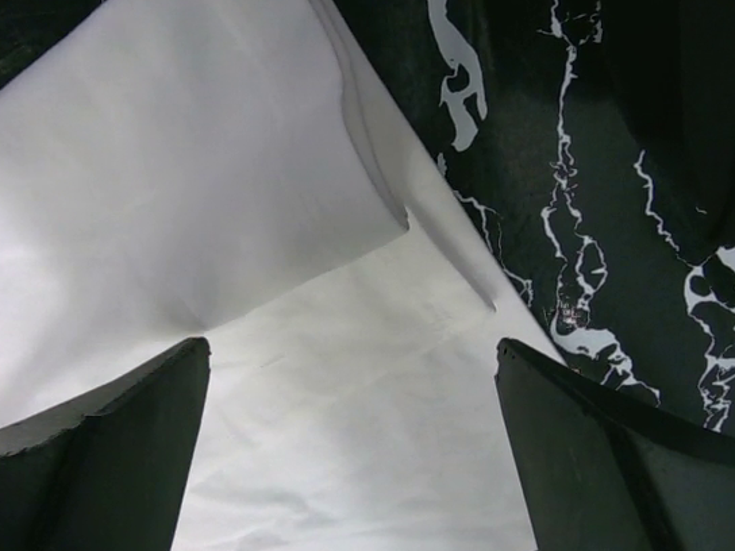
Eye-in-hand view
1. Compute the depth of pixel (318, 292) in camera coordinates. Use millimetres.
180 mm
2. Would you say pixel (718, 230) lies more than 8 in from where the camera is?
no
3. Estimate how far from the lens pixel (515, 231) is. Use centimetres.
18.3 cm
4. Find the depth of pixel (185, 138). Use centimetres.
14.5 cm
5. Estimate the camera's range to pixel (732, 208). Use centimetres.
10.7 cm
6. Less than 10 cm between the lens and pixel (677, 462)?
yes
